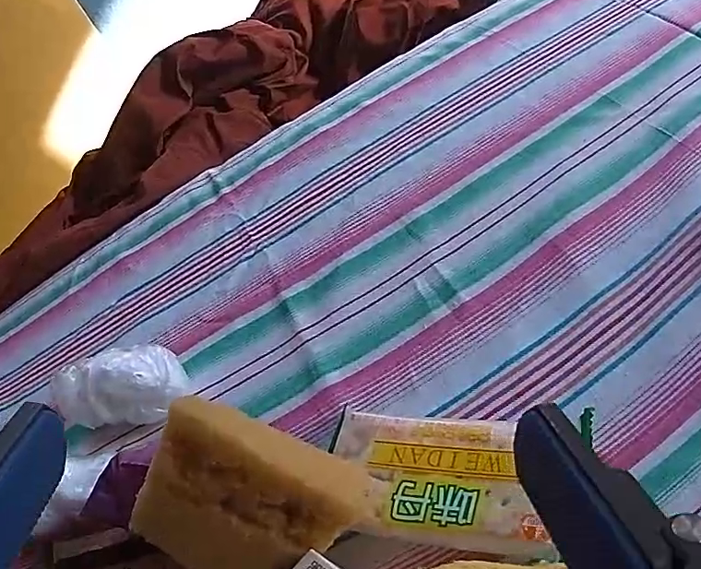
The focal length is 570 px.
depth from camera for the yellow foam sponge block seen at <242, 488>
1) 54.4 cm 2) 9.7 cm 3) 30.6 cm 4) 17.2 cm
Answer:
4) 17.2 cm
Q: distance between the spot at pixel <471, 357> and the spot at pixel <645, 329>?
1) 7.9 cm 2) 15.8 cm
Answer:
1) 7.9 cm
Estimate the camera's range to the spot at pixel <645, 329>.
1) 8.2 cm 2) 22.0 cm 3) 13.5 cm
Answer:
2) 22.0 cm
